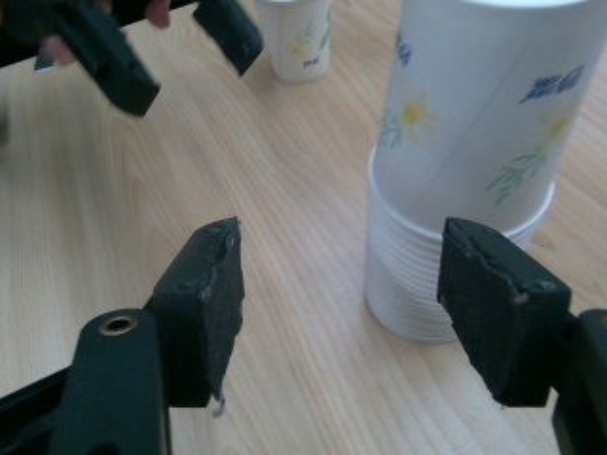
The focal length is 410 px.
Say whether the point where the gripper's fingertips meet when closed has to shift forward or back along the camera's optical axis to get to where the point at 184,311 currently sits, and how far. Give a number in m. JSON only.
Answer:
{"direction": "back", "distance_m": 0.043}

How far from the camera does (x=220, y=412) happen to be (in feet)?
0.717

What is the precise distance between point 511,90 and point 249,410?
19.3cm

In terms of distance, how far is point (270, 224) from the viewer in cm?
28.9

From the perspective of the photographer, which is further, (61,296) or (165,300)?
(61,296)

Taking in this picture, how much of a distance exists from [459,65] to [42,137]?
39.0cm

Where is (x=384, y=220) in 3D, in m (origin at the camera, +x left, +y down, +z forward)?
(-0.033, -0.003, 0.167)

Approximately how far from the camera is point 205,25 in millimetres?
210

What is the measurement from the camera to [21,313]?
27.0cm

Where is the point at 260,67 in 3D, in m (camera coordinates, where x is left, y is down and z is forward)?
(0.042, -0.157, 0.404)

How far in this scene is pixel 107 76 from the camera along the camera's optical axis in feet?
0.507

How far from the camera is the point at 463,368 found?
0.717 feet

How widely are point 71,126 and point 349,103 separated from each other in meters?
0.257

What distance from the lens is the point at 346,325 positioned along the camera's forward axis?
240 millimetres

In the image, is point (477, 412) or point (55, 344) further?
point (55, 344)

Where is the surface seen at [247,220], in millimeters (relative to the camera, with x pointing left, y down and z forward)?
(40, -5, 294)

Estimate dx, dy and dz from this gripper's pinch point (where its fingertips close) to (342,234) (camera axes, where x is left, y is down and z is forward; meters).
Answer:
(-0.016, -0.002, 0.166)

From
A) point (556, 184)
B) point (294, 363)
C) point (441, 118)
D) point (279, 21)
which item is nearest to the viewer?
point (441, 118)

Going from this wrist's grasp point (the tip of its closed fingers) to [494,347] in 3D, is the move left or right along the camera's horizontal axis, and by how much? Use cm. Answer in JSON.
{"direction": "right", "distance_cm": 2.6}

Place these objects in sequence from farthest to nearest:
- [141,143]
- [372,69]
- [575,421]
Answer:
1. [372,69]
2. [141,143]
3. [575,421]

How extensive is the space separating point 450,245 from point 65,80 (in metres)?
0.466

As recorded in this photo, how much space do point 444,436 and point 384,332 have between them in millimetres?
60

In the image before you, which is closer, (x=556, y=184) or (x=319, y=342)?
(x=319, y=342)

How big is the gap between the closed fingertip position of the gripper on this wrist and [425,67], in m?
0.056

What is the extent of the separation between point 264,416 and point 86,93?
36.0cm

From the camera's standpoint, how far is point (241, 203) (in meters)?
0.304

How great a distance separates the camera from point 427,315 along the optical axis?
0.201 metres
